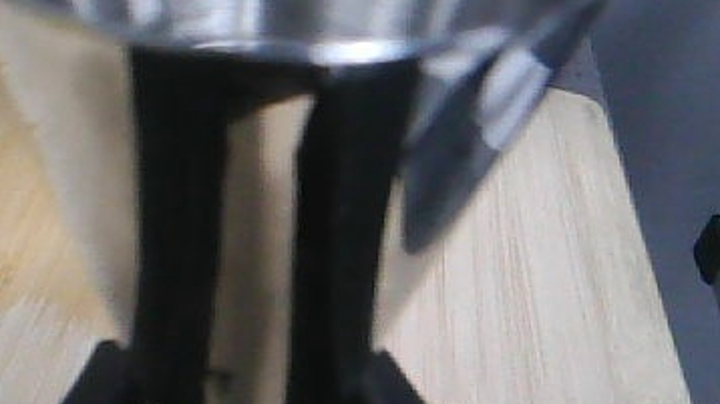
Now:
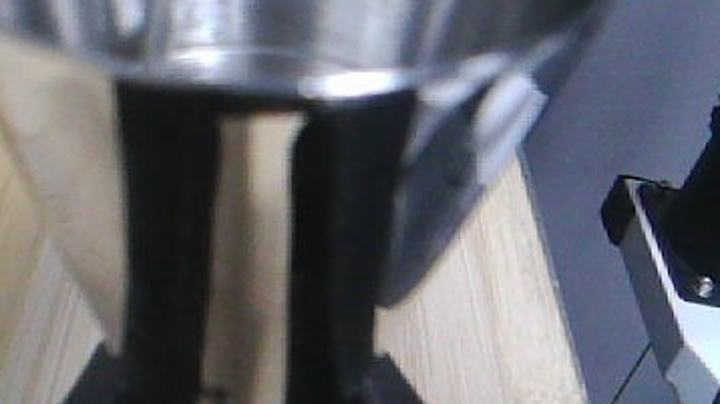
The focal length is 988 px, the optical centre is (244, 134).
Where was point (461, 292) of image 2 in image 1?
[572, 301]
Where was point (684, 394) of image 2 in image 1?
out of view
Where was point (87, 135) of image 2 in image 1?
moved
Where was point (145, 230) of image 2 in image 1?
moved
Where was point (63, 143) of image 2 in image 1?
moved
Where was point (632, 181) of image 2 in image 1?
out of view
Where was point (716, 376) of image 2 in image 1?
out of view
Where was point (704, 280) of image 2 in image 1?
out of view
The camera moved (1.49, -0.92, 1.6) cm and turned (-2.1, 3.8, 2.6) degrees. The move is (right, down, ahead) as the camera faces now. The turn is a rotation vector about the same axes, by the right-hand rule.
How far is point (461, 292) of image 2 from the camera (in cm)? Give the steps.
Same point in image 1: (572, 301)
Lens distortion: small
With the camera's turn undone = (572, 301) rotated by (2.1, -3.8, -2.6) degrees = (505, 248)
Parallax in x = 505 - 461 = 44 px
Pixels from centre = 505 - 244 = 261 px
Depth = (focal length * move right - pixels from centre * move ahead) / parallax = (988 * 1.49 - 261 * 1.6) / 44 = (1472.12 - 417.6) / 44 = 1054.52 / 44 = 24.0 cm
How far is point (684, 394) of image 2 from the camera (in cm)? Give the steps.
Same point in image 1: out of view, so can't triangulate
Estimated depth: about 43.7 cm
